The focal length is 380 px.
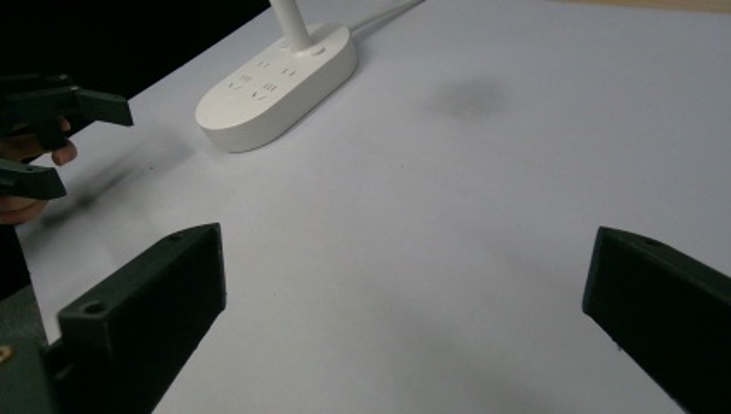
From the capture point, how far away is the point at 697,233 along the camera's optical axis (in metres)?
0.188

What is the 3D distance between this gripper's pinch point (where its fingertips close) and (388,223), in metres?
0.137

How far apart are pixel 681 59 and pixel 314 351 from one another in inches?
12.51

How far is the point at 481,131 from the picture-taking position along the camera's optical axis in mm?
277

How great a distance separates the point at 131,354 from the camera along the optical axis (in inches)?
2.47

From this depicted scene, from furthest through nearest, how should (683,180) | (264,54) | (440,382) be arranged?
(264,54) → (683,180) → (440,382)

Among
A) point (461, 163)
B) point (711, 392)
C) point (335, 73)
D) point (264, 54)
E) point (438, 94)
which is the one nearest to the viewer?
point (711, 392)

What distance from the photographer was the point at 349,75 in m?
0.373

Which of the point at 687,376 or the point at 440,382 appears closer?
the point at 687,376

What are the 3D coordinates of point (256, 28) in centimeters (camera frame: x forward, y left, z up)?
(53.8, 15.7, 25.7)

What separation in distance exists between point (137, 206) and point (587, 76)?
0.395 meters

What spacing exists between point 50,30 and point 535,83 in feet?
1.946

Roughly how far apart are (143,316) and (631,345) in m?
0.098

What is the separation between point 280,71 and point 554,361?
32.5 cm

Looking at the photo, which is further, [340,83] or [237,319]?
[340,83]

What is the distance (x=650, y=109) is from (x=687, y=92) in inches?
1.03

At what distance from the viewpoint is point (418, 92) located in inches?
13.03

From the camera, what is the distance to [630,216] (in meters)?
0.204

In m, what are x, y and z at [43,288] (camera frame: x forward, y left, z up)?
(0.306, 0.264, -0.068)

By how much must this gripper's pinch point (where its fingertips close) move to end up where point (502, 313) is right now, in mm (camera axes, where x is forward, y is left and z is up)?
(79, -62, -48)

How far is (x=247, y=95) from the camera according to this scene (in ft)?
1.147

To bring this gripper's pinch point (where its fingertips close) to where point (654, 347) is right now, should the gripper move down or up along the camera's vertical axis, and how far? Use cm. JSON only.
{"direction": "down", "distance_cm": 2.2}

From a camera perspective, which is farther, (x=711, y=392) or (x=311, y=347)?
(x=311, y=347)

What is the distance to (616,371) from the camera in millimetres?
162

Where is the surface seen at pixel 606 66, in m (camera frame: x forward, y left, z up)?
(0.282, -0.183, 0.106)

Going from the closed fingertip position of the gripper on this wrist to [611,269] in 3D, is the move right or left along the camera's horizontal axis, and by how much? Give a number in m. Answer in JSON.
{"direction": "right", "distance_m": 0.046}

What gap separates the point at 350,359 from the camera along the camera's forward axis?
0.200 metres
